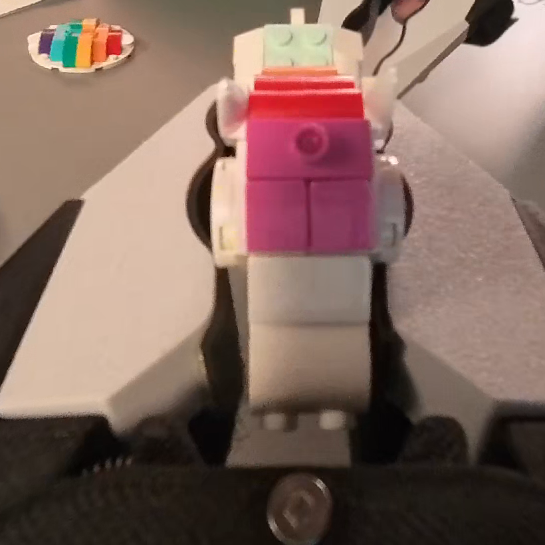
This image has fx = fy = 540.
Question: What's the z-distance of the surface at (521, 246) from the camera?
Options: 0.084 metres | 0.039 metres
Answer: 0.084 metres

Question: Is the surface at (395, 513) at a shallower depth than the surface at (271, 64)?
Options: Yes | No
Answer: Yes

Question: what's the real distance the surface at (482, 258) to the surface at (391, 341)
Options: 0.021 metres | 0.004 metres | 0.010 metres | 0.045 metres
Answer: 0.021 metres

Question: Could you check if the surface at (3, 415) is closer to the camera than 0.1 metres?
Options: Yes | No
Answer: Yes

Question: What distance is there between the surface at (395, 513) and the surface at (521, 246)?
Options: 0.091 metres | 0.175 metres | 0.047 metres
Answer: 0.047 metres

